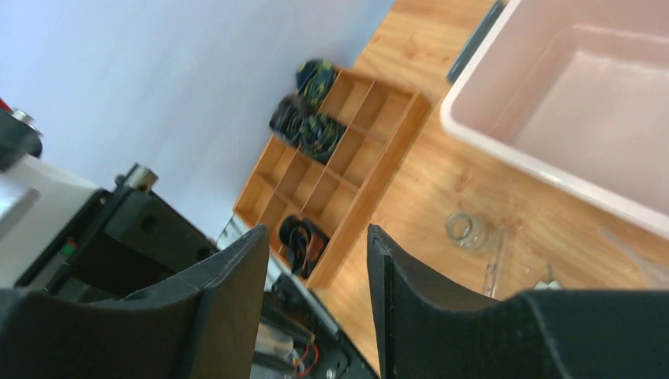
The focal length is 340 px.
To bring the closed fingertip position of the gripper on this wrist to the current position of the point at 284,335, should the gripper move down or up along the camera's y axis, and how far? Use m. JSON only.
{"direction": "down", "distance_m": 0.062}

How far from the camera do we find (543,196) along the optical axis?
0.41 metres

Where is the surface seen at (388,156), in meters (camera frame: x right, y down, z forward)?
(0.087, -0.047, 0.517)

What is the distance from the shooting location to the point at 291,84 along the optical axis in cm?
66.4

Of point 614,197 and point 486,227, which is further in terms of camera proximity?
point 486,227

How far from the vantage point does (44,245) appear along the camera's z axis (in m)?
0.13

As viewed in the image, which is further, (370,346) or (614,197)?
(370,346)

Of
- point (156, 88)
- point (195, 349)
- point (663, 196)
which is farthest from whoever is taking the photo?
point (156, 88)

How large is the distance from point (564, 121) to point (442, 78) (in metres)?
0.19

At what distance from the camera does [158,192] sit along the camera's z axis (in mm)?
611

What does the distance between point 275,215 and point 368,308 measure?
249 mm

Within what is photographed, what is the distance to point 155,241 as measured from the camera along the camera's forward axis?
0.490ft

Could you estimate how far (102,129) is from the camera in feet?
1.66

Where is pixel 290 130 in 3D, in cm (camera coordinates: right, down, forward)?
(-7.5, -10.5, 62.8)

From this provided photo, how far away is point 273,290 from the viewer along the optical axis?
61.8 cm

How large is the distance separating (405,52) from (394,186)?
0.810 feet

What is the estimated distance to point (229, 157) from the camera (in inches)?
26.32

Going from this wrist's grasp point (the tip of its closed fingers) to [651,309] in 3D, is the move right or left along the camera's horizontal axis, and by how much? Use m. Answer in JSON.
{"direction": "right", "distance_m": 0.037}

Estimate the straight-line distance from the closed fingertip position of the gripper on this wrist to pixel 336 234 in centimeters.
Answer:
37.6

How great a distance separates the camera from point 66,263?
134mm

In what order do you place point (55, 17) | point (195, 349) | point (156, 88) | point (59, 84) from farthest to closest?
1. point (156, 88)
2. point (59, 84)
3. point (55, 17)
4. point (195, 349)

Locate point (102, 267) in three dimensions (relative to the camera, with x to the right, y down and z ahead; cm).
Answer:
(-9.9, 3.4, 14.4)

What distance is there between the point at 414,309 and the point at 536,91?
18.58 inches

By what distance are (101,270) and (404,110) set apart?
1.456 ft

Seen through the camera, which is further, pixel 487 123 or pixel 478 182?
pixel 478 182

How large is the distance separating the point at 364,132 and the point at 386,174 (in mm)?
81

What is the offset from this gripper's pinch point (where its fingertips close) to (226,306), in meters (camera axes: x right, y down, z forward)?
(-0.021, 0.011, -0.063)
